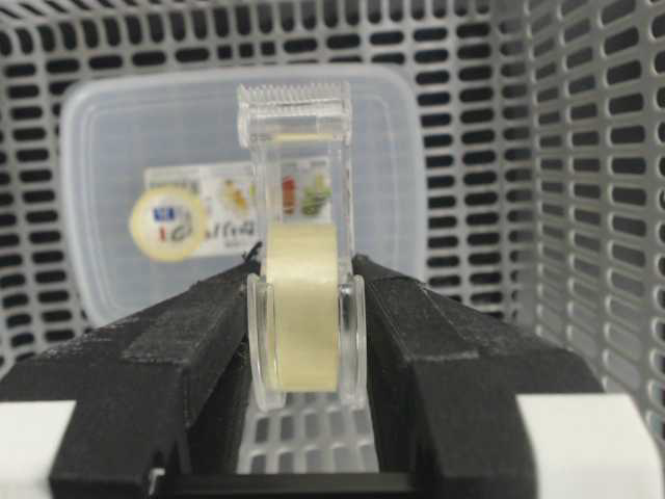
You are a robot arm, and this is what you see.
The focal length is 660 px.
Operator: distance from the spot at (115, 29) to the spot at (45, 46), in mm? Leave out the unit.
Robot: 50
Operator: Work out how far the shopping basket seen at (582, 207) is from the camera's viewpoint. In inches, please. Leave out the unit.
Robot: 15.6
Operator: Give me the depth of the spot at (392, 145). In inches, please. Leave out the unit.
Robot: 15.2
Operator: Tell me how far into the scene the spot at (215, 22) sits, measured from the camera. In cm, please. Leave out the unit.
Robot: 44.8
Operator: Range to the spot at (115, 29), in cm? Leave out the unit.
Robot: 44.7
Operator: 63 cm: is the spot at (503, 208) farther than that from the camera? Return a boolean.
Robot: False
